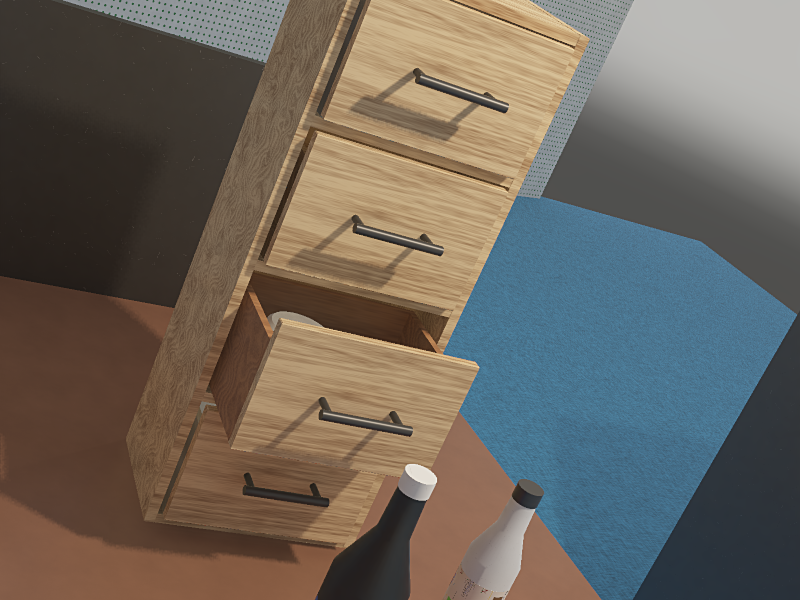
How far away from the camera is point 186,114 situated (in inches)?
67.73

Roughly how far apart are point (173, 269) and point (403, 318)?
0.56 metres

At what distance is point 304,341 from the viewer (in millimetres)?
1168

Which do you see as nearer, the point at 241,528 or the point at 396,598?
the point at 396,598

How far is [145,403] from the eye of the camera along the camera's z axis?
143.5 centimetres

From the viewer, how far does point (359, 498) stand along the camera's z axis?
1.41 meters

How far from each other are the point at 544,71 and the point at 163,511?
0.64m

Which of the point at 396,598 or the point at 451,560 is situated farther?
the point at 451,560

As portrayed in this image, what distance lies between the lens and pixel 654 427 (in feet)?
13.61

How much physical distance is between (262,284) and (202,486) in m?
0.23

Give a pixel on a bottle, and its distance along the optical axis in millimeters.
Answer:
[497,550], 1269 millimeters

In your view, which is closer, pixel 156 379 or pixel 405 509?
pixel 405 509

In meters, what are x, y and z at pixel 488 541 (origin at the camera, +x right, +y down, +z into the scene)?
(0.094, 0.257, 1.275)

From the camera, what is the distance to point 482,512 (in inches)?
65.88

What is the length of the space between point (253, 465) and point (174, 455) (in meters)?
0.09

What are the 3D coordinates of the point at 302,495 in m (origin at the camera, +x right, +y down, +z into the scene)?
(-0.109, 0.219, 1.341)

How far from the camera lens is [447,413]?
126.7 centimetres

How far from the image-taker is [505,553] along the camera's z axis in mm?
1269
